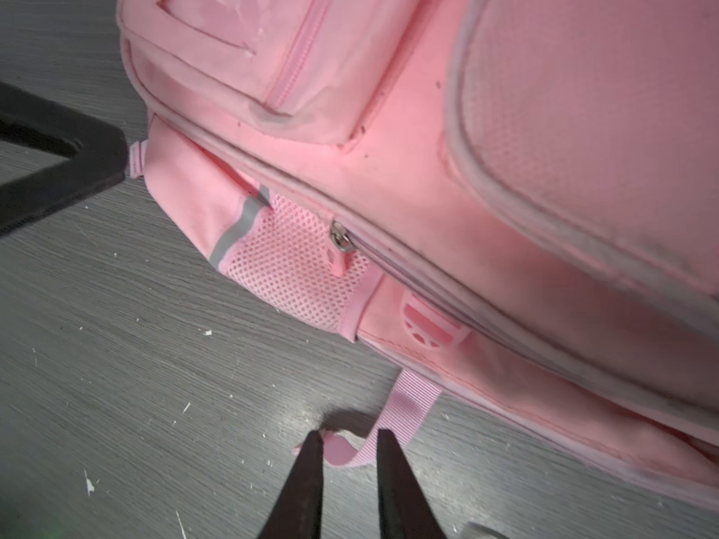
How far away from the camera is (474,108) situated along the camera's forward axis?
0.274ft

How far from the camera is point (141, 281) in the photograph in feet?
0.811

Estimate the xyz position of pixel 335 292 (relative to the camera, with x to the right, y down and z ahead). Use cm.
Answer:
(-1.2, 1.0, 14.4)

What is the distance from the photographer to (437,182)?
0.095 metres

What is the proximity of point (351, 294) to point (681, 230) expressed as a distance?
108 millimetres

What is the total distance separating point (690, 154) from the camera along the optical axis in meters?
0.075

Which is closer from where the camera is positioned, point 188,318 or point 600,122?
point 600,122

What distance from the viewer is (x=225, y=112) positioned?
0.128m

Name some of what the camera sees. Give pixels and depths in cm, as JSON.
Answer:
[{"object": "student bag", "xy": [405, 154], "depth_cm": 9.8}]

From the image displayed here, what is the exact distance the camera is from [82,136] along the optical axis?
0.108 metres

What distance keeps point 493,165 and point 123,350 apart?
0.992 feet

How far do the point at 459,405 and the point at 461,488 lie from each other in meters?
0.043

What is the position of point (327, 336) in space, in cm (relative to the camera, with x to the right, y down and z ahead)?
(-2.2, 4.1, 19.8)

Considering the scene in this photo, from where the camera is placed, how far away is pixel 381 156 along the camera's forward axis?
0.334ft

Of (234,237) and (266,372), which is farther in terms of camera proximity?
(266,372)

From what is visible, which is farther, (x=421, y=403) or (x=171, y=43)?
(x=421, y=403)

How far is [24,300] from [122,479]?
0.195 meters

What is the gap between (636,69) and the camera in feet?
0.254
